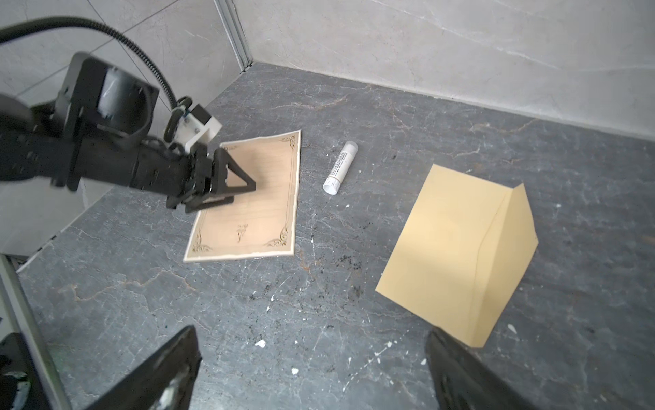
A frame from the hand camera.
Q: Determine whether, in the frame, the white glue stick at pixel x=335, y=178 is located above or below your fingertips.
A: Above
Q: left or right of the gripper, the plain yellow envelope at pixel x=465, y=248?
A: Right
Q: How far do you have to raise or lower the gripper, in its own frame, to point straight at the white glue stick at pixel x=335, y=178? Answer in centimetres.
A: Down by 4.4 centimetres
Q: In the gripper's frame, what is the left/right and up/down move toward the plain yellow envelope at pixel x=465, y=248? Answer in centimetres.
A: Right by 20.2 centimetres / down by 9.5 centimetres
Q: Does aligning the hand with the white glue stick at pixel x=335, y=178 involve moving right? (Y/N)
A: Y
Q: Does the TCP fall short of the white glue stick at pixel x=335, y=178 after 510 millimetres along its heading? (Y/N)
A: N
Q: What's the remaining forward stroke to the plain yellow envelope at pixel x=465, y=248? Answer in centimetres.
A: 18.0 centimetres
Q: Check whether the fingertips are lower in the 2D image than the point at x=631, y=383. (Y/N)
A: N
